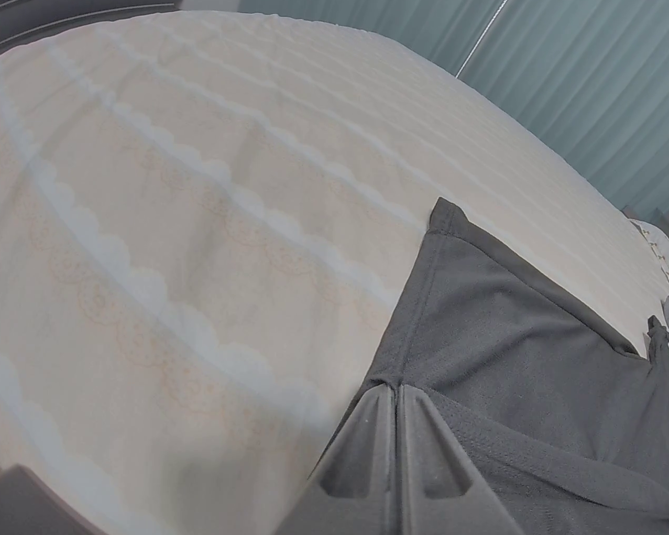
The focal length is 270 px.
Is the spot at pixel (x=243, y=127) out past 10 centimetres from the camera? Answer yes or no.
yes
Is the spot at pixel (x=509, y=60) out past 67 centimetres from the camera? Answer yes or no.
yes
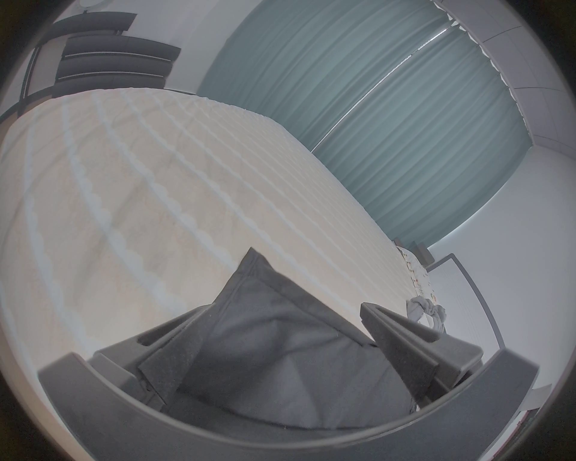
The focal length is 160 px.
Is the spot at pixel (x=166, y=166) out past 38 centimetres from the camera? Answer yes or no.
no
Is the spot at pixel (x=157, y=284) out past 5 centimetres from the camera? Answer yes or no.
yes
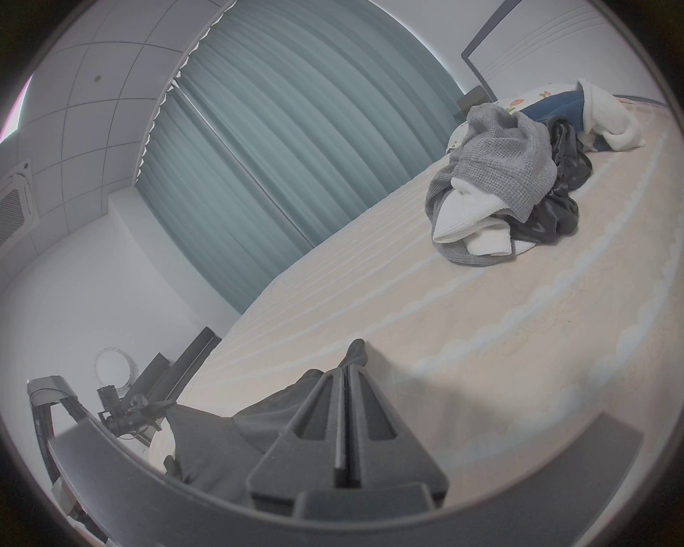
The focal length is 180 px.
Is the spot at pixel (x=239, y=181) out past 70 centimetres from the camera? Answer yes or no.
yes
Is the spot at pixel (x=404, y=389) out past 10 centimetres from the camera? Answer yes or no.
yes
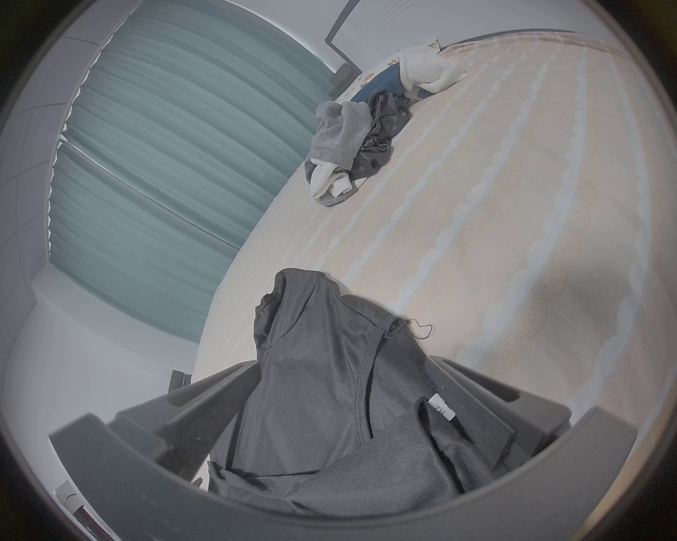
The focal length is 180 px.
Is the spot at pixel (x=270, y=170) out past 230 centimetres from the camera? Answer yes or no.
no
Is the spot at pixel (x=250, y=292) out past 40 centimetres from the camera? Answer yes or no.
yes
